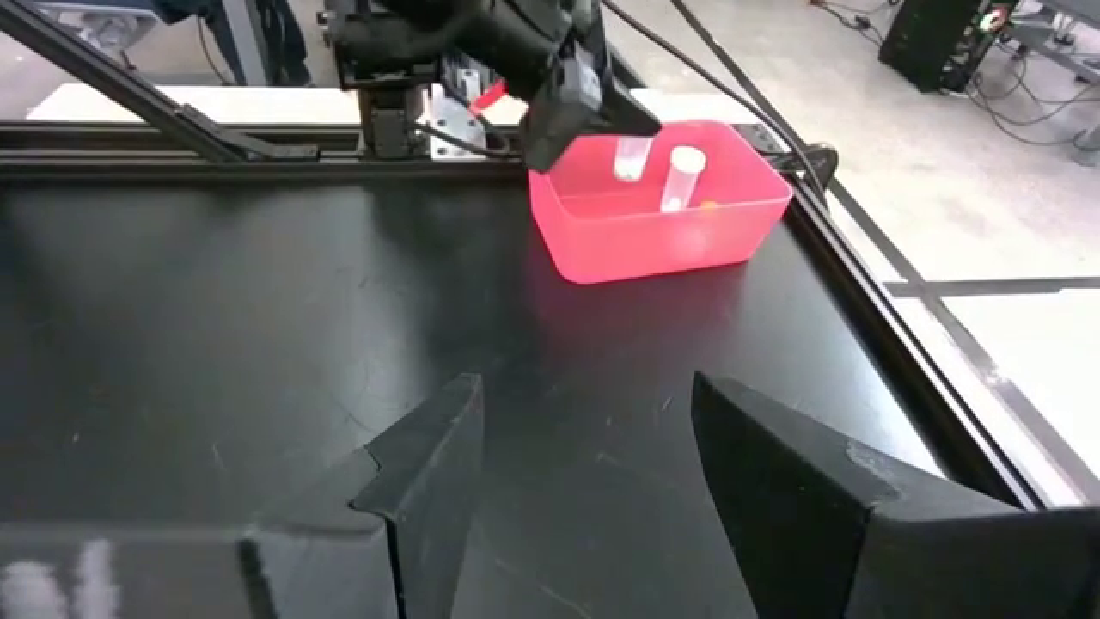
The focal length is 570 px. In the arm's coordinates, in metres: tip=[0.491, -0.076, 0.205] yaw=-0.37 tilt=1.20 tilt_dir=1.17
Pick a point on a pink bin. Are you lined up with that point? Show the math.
Pink bin: pixel (662, 232)
Where the gripper would land if lowered vertically: below the picture
Gap right in the picture: about 0.082 m
Gap up in the picture: about 0.268 m
Picture right, in the arm's axes = (cos(yaw), sin(yaw)) = (cos(-0.37), sin(-0.37)) = (0.932, -0.362)
Picture up, in the arm's axes = (-sin(yaw), cos(yaw)) = (0.362, 0.932)
Move = gap right * picture right + gap up * picture up = 0.082 * (0.932, -0.362) + 0.268 * (0.362, 0.932) = (0.173, 0.220) m
Goal = tip + move = (0.491, -0.076) + (0.173, 0.220) = (0.664, 0.144) m
Length of the move = sqrt(0.173^2 + 0.220^2) = 0.280 m
Lined up (within 0.02 m)? 0.280 >= 0.02, so no
